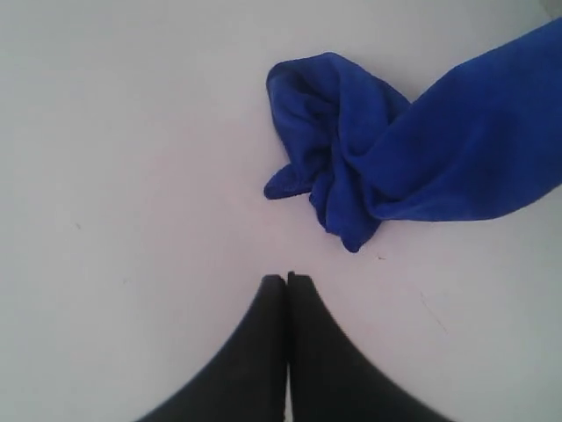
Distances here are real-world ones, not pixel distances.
What's the as-the-crow-flies distance from the spot at pixel (x=205, y=76) to the spot at pixel (x=121, y=91)? A rough figure will do. Tell me briefly.
Answer: About 77 mm apart.
Taking depth into account, what's the distance between the spot at pixel (x=412, y=357) and the spot at pixel (x=335, y=220)? A rough figure will do. Tell me briefly.
Answer: My estimate is 131 mm.
Between the spot at pixel (x=413, y=265) and the spot at pixel (x=383, y=403), what's the distance? A rough figure will do. Tell me briefly.
Answer: Roughly 359 mm.
Nearer to camera: the spot at pixel (x=383, y=403), or the spot at pixel (x=121, y=91)? Tell me briefly.
Answer: The spot at pixel (x=383, y=403), it seems.
Judge whether the spot at pixel (x=205, y=76) lies more than 600 mm away from the camera. Write 1 for yes and 0 for no.
Answer: 0
